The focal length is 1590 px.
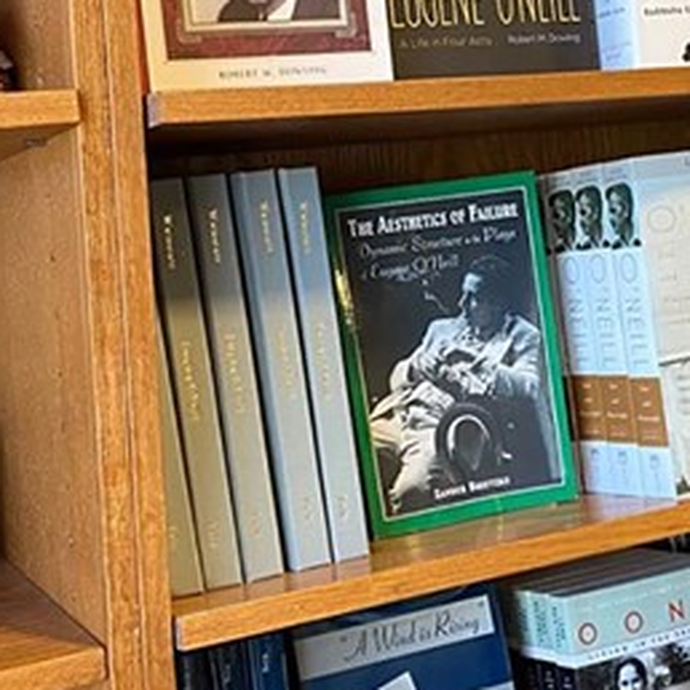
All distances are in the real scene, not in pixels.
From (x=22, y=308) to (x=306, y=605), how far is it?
29 cm

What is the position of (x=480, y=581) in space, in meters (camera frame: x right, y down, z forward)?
(0.10, 0.18, 1.20)

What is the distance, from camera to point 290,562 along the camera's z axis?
1.13 m

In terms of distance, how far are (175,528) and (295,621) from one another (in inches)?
4.1

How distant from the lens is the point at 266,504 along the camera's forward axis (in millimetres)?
1120

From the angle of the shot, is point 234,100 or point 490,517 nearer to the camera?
point 234,100

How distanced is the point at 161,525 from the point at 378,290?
1.02 ft

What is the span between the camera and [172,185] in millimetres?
1099

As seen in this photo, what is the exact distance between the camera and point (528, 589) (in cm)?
131

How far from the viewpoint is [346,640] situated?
123 centimetres

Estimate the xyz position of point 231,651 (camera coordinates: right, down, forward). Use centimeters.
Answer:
(-8, 22, 116)

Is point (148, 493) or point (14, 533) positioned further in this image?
point (14, 533)

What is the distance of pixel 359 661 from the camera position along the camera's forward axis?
1237mm

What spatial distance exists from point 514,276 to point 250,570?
0.33 metres

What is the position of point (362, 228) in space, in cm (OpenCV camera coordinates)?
(1, -9, 123)

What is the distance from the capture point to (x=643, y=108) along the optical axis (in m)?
1.35

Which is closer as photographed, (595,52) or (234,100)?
(234,100)

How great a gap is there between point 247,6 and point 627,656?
0.60 m

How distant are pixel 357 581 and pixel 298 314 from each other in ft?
0.63

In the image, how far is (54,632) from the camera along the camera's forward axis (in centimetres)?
105

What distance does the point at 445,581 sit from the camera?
3.58 ft
